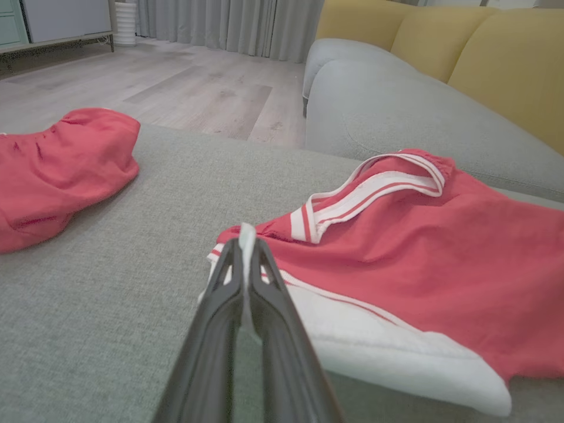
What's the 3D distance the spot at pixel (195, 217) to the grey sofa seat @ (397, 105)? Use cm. 66 cm.
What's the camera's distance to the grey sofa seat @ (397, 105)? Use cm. 73 cm.
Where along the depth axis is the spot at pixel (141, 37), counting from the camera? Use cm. 323 cm.
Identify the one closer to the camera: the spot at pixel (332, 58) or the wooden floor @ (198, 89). The spot at pixel (332, 58).
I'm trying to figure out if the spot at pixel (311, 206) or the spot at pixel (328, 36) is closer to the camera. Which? The spot at pixel (311, 206).
